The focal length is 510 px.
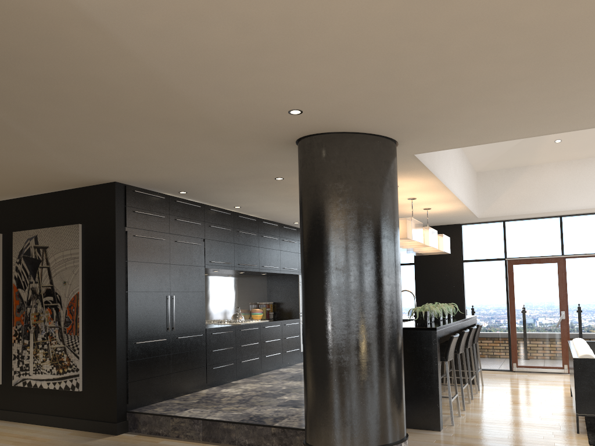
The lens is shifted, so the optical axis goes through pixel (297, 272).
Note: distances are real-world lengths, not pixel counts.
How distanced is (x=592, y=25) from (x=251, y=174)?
3.50 metres

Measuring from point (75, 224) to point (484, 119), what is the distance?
441 cm

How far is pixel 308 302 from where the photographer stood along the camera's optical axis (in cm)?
416

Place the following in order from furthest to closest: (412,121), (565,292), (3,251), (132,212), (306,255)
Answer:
(565,292) > (3,251) > (132,212) > (306,255) > (412,121)

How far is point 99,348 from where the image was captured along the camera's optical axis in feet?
18.5

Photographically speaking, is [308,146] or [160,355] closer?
[308,146]

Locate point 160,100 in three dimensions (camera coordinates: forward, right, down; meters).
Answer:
(3.39, -0.90, -1.13)

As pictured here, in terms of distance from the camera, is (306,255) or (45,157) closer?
(306,255)

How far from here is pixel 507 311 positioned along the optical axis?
9.27 meters

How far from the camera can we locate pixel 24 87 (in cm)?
313

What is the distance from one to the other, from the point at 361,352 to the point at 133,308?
2.89 metres

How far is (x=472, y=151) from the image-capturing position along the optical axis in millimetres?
7860

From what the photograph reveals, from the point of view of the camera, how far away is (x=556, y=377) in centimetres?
849

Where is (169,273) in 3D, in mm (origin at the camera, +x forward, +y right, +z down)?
(6298, -1573, 21)

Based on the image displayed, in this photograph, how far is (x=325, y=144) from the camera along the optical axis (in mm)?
4139

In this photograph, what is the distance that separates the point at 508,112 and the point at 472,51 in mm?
1145

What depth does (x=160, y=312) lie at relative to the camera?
20.1ft

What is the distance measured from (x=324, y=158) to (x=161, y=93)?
1.40 m

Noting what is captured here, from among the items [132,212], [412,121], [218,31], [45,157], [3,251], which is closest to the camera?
[218,31]

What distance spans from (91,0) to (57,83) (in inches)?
39.0

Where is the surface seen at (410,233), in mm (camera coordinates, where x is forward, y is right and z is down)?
(5836, 1286, -437)

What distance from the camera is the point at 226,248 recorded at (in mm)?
7438
